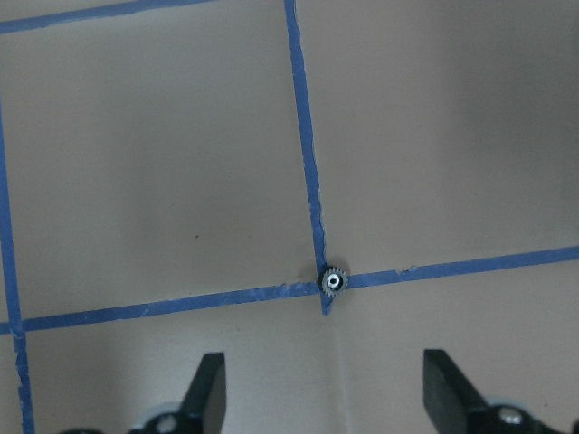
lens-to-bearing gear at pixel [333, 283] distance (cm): 31.9
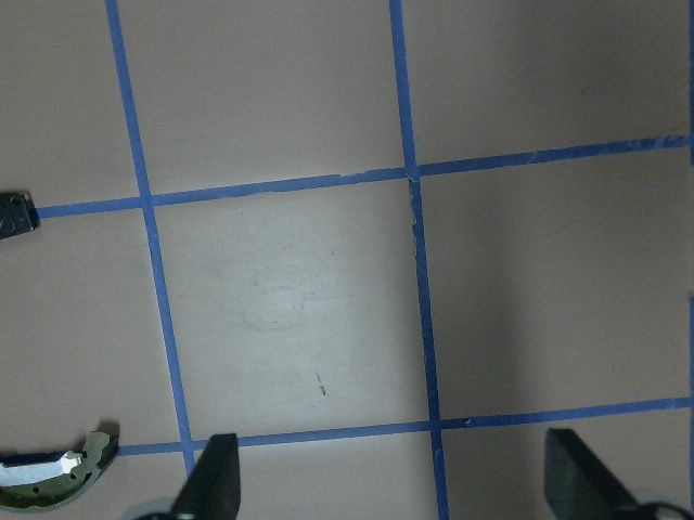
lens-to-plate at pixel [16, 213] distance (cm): 44.9
